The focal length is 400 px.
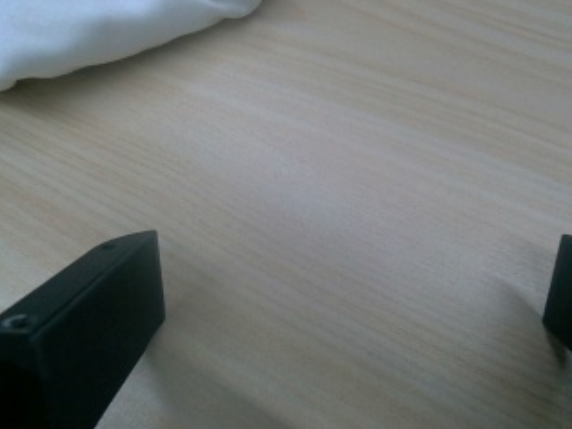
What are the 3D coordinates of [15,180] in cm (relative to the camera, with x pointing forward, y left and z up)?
(12.1, 7.9, 1.0)

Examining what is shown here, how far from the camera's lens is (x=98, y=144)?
124 mm

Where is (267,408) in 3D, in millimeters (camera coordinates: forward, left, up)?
(88, 4, -43)

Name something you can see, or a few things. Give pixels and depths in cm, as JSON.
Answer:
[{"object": "bare worktop", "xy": [365, 179], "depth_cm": 11.1}]

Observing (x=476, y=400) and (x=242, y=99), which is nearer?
(x=476, y=400)

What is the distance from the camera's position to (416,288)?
0.317 feet

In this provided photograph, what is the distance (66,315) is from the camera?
5.9 cm

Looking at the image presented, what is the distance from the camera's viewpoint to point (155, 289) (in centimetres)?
8.3

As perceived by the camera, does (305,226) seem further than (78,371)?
Yes

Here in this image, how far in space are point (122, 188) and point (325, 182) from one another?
58 mm

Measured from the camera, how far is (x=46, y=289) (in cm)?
6.5

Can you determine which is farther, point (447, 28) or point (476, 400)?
point (447, 28)

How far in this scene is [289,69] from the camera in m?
0.13

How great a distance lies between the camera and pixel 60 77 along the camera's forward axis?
0.456 feet

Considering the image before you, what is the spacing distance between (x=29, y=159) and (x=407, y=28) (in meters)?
0.13

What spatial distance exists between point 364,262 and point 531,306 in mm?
42

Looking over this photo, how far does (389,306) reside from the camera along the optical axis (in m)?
0.10

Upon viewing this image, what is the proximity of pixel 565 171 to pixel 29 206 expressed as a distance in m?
0.15
